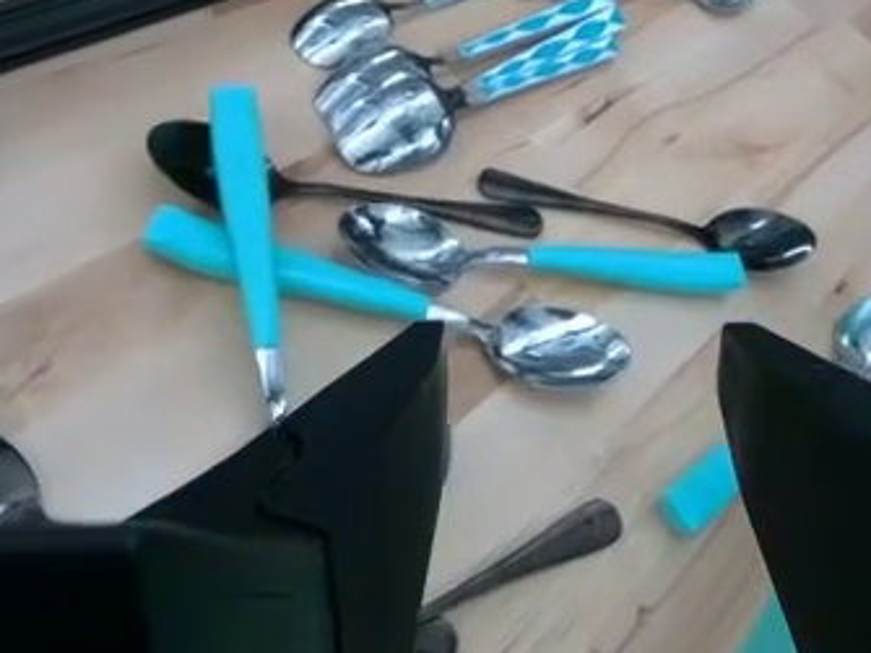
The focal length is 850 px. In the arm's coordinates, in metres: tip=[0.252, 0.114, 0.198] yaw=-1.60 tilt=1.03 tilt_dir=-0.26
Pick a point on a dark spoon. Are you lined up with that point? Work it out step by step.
Dark spoon: pixel (178, 139)
Going straight down, the gripper lands at: (314, 644)
Gap right in the image ≈ -0.080 m
Gap up in the image ≈ 0.169 m
Image right, in the arm's axes = (cos(yaw), sin(yaw)) = (cos(-1.60), sin(-1.60)) = (-0.029, -1.000)
Image up, in the arm's axes = (-sin(yaw), cos(yaw)) = (1.000, -0.029)
Move = gap right × image right + gap up × image up = -0.080 × (-0.029, -1.000) + 0.169 × (1.000, -0.029) = (0.171, 0.075) m
New position = tip + move = (0.252, 0.114) + (0.171, 0.075) = (0.423, 0.189) m
Distance to move = √(0.171² + 0.075²) = 0.187 m
Lined up (within 0.02 m)? 0.187 ≥ 0.02, so no
